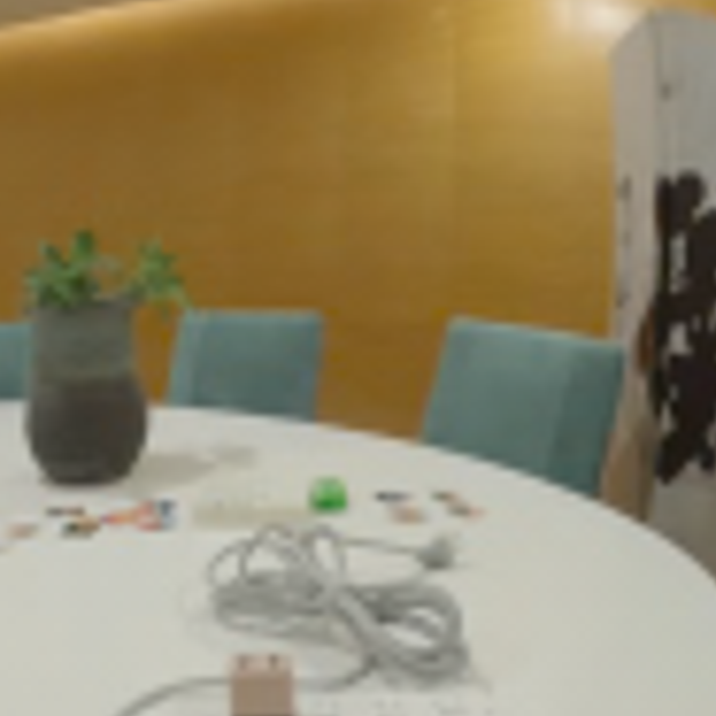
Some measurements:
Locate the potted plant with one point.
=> (88, 373)
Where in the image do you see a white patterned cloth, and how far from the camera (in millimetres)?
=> white patterned cloth not visible
